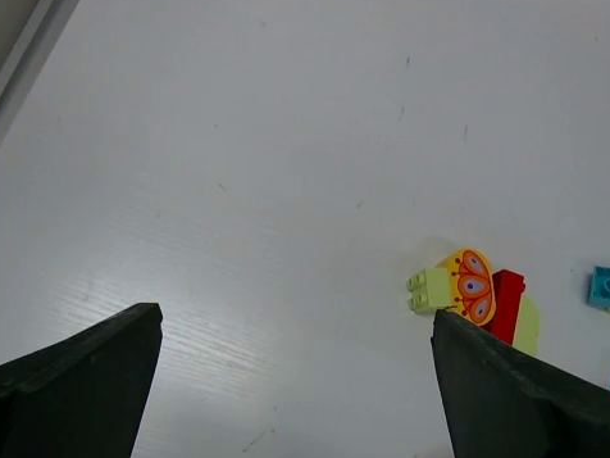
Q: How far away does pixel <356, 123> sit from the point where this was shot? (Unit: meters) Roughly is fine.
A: 0.46 meters or so.
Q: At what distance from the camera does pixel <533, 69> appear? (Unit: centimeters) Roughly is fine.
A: 51 centimeters from the camera.
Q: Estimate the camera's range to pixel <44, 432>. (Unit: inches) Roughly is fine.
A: Estimated at 3 inches.
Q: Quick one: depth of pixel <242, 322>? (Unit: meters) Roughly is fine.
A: Estimated at 0.39 meters.
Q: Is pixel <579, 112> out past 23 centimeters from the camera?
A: yep
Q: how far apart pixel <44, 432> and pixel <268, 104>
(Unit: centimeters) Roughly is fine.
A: Roughly 39 centimeters.
